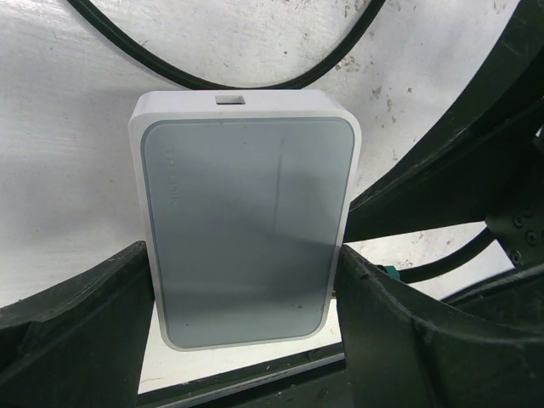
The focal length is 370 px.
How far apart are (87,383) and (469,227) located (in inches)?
15.71

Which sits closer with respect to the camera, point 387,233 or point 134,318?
point 134,318

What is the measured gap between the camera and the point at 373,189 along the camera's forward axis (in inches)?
6.53

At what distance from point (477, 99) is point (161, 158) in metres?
0.119

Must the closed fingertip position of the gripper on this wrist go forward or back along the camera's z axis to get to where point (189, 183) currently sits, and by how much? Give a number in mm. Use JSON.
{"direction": "back", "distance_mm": 37}

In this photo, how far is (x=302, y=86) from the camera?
0.689ft

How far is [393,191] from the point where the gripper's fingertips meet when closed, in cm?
6.8

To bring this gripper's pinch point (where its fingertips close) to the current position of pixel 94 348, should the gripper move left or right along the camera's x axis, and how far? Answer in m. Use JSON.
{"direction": "left", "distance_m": 0.033}

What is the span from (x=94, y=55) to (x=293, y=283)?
12.3 centimetres

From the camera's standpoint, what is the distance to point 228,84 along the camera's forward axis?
0.612ft

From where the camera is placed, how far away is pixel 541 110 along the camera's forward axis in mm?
131

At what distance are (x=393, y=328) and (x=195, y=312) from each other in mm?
83

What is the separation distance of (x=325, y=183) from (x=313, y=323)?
0.217ft

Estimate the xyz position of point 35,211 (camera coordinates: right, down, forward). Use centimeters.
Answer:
(-10.5, 0.3, 15.7)

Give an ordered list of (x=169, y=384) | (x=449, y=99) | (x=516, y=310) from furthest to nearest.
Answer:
1. (x=449, y=99)
2. (x=169, y=384)
3. (x=516, y=310)

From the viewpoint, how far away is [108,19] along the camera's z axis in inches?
5.74

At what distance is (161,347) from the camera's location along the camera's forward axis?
0.226 meters

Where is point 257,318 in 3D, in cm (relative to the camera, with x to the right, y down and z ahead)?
(-0.6, 4.6, 14.7)

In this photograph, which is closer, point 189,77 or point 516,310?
point 516,310

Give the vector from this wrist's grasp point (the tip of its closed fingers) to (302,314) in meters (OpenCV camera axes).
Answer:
(0.024, 0.027, 0.002)

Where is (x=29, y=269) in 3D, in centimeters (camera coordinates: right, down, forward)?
(-11.3, 3.1, 16.5)

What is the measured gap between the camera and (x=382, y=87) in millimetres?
247

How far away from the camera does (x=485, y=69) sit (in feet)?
0.469

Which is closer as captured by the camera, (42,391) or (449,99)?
(42,391)

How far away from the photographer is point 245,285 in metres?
0.137

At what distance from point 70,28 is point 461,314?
6.43 inches

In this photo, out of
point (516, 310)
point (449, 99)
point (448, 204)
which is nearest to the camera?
point (516, 310)
